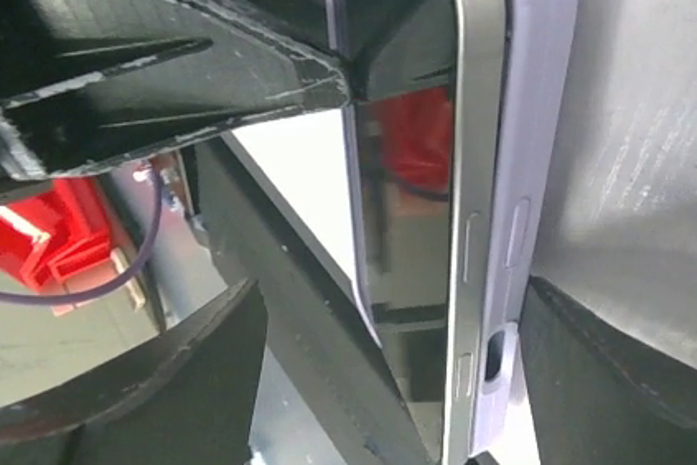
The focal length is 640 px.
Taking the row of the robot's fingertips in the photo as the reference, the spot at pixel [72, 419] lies below it.
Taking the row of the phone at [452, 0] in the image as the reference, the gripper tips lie below it.
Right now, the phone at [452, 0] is 7.4 cm from the gripper tips.
